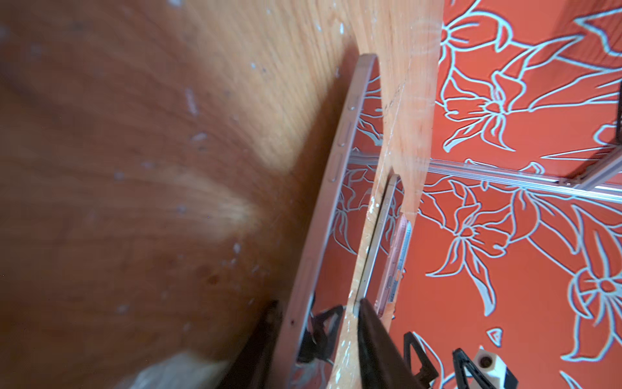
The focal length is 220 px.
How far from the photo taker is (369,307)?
0.285 feet

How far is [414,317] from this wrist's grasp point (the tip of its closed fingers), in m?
0.726

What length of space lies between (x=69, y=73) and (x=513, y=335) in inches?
33.94

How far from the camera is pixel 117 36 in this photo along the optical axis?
0.038m

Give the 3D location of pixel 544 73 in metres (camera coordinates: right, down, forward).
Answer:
(0.443, -0.207, 0.422)

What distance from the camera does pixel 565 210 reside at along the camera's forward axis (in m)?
0.626

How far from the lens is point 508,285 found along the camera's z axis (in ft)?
2.012

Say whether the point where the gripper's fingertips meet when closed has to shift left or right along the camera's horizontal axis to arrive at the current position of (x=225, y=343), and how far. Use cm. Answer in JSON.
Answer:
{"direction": "left", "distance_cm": 3.0}

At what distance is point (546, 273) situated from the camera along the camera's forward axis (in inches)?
23.30

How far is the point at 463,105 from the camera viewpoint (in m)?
0.549

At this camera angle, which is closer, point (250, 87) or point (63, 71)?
point (63, 71)

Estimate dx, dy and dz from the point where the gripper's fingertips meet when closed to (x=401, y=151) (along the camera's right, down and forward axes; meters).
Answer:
(0.110, -0.093, 0.186)

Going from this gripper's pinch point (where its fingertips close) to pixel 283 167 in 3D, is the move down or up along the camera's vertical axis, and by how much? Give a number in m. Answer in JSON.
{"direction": "up", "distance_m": 0.058}

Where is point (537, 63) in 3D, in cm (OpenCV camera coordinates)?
(41.9, -21.8, 41.2)

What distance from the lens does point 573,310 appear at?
0.547 metres

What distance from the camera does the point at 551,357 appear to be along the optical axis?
533 mm

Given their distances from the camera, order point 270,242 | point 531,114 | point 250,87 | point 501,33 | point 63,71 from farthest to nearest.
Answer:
point 531,114
point 501,33
point 270,242
point 250,87
point 63,71

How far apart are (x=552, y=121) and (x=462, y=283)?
452 millimetres

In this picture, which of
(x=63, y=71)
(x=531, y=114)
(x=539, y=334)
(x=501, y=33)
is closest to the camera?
(x=63, y=71)

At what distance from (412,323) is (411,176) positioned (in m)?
0.486

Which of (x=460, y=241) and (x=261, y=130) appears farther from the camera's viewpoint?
(x=460, y=241)

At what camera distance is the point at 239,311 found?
0.077m

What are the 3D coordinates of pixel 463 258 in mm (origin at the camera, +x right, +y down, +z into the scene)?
(457, 206, 677)

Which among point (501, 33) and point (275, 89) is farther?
point (501, 33)

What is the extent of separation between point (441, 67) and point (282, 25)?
544 mm

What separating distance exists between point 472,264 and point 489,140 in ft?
1.135

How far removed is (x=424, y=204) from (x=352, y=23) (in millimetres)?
778
